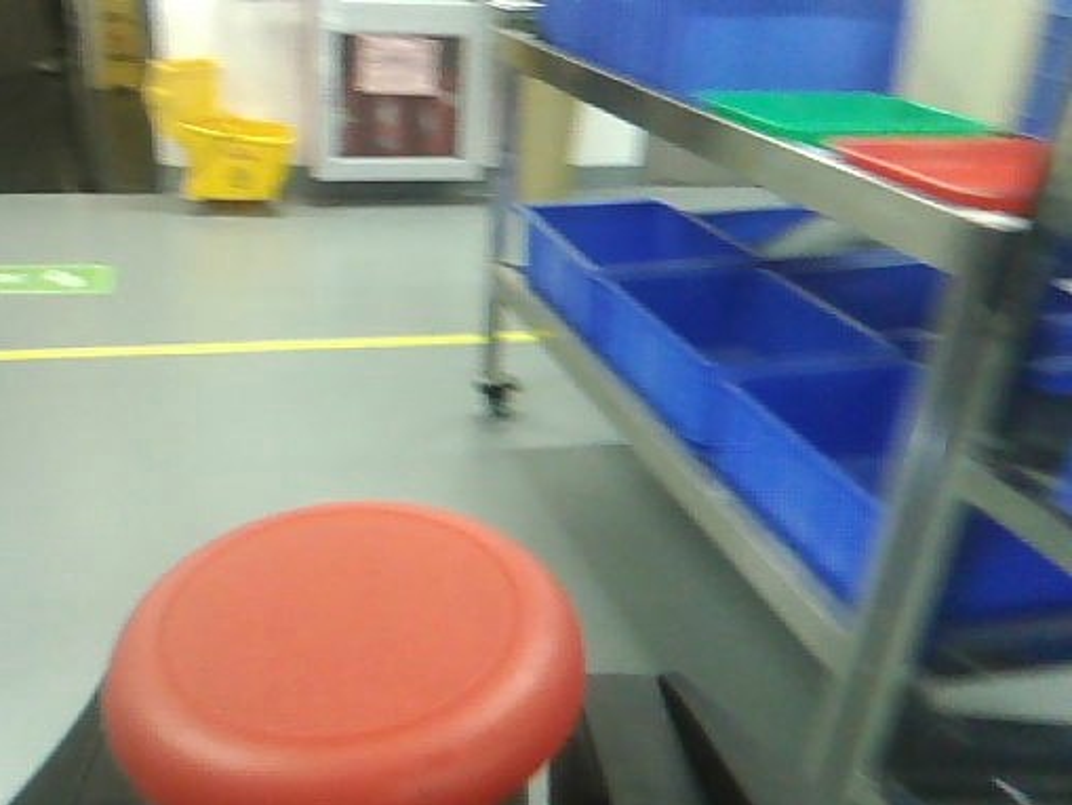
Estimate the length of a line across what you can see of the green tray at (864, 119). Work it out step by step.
Actual size ≈ 36.6 cm
Opposite edges: (727, 119), (974, 119)
Size in the image = 974 − 727 = 247 px
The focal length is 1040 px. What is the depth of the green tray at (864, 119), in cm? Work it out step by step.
Distance from the camera = focal length × actual size ÷ size in the image = 1040 × 36.6 ÷ 247 = 154.1 cm
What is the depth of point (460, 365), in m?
2.911
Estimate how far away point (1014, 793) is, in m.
1.277
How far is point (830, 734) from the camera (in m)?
1.215
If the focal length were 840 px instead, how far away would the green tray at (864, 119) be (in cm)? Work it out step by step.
Distance from the camera = focal length × actual size ÷ size in the image = 840 × 36.6 ÷ 247 = 124.5 cm
